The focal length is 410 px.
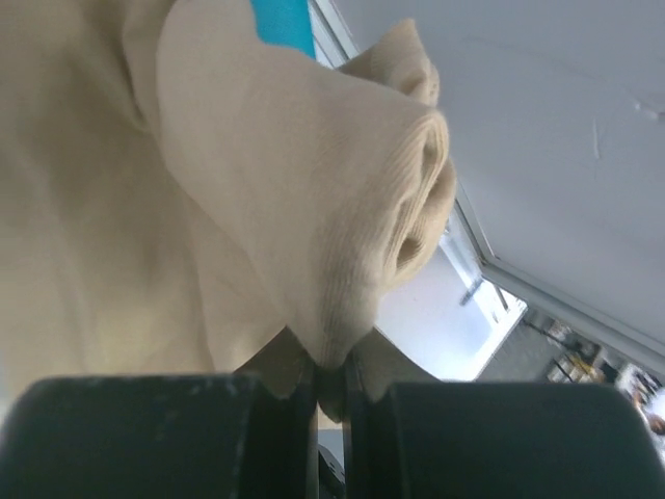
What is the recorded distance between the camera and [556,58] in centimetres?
20.6

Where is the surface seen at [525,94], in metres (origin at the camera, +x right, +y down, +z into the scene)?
(0.116, -0.098, 0.242)

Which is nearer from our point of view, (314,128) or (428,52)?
(314,128)

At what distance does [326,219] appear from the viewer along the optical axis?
9.5 cm

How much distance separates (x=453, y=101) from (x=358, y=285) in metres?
0.255

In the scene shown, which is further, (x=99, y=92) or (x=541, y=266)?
(x=541, y=266)

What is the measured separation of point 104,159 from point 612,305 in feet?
1.582

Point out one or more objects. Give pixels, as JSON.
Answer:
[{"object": "tan t-shirt", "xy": [209, 199]}]

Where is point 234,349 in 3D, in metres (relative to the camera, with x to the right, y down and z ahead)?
(-0.056, 0.053, 0.222)

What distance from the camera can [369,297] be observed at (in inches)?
3.75

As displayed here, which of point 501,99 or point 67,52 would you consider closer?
point 67,52

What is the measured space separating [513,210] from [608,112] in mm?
185

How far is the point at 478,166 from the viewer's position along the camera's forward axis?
36.4 centimetres

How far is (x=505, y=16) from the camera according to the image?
20.3cm

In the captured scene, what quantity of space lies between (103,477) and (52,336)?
0.762 ft

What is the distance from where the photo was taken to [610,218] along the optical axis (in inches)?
11.68

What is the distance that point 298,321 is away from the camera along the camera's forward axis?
102mm

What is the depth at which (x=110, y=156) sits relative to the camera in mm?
206
